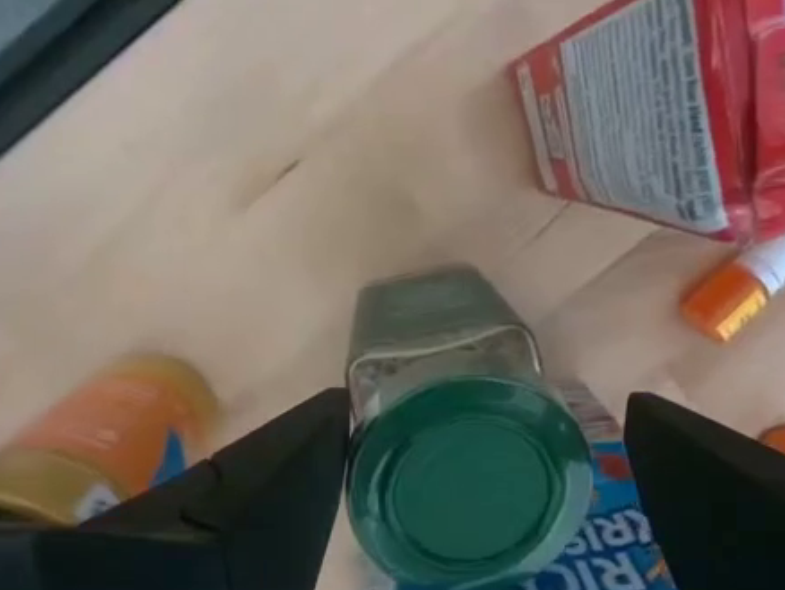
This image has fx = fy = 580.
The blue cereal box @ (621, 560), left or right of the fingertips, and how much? right 0.027 m
